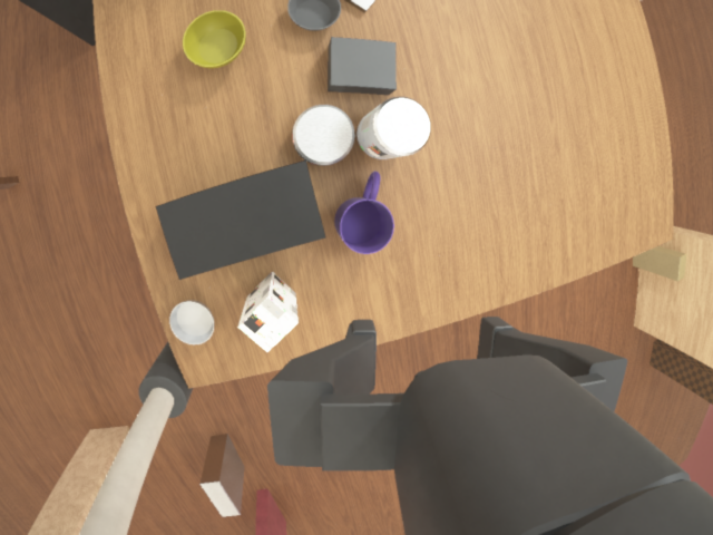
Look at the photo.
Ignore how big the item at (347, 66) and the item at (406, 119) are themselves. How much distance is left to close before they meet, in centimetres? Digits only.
2.6
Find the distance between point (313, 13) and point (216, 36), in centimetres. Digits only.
14.8
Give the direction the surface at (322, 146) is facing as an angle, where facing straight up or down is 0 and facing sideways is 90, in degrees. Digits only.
0
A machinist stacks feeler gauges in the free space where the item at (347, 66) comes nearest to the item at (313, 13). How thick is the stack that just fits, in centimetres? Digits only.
2.0
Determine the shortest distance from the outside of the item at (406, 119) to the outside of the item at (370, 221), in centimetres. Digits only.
2.1
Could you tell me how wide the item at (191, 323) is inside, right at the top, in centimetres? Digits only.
6.9
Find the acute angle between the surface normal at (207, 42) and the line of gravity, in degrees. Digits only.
1
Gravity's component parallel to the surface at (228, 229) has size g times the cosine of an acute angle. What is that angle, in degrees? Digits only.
90
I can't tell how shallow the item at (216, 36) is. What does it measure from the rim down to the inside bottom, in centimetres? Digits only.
3.3
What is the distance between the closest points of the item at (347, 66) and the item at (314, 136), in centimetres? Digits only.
2.7
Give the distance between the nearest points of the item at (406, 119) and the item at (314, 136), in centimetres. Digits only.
0.9
